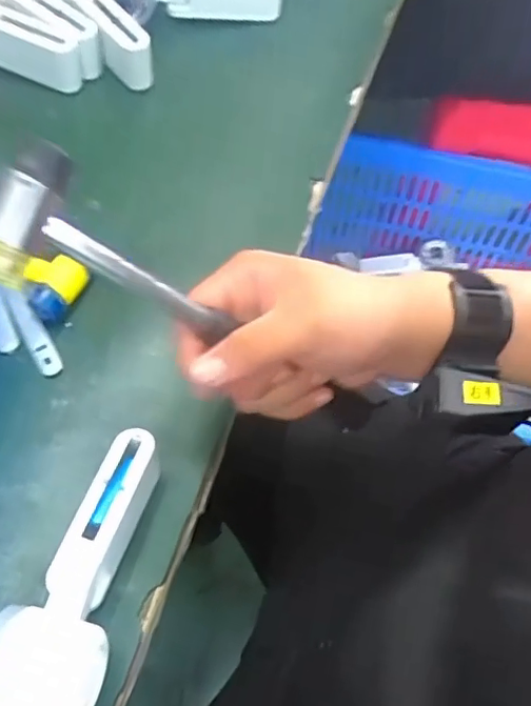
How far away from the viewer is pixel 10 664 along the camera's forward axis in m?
0.261

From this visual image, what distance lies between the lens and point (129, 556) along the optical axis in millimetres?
336

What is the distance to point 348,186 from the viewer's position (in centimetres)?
108.5

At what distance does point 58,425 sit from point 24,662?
0.159 m

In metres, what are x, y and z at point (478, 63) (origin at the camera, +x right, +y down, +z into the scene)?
(0.346, -0.457, 1.116)

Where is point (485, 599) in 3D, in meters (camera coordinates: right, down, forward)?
(0.108, 0.123, 0.282)

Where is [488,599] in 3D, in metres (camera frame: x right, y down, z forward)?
(0.109, 0.122, 0.280)

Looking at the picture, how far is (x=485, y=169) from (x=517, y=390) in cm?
76.4

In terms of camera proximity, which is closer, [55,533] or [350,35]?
[55,533]

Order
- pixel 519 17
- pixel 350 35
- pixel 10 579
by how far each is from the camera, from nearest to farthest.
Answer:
pixel 10 579
pixel 350 35
pixel 519 17

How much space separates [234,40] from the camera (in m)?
0.626

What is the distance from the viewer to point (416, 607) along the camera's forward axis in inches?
12.31

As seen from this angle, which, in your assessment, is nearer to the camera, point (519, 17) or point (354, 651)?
point (354, 651)

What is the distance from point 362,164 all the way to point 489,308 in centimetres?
74.4

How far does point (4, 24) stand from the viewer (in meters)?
0.539

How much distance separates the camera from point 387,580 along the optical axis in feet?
1.178

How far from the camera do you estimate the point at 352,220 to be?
1151 mm

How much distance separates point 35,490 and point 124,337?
0.123 metres

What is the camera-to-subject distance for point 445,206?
1101mm

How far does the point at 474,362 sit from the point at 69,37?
424 mm

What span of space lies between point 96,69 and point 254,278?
339 mm

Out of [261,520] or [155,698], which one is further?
[155,698]

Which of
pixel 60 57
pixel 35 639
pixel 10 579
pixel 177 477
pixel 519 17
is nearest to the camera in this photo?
pixel 35 639
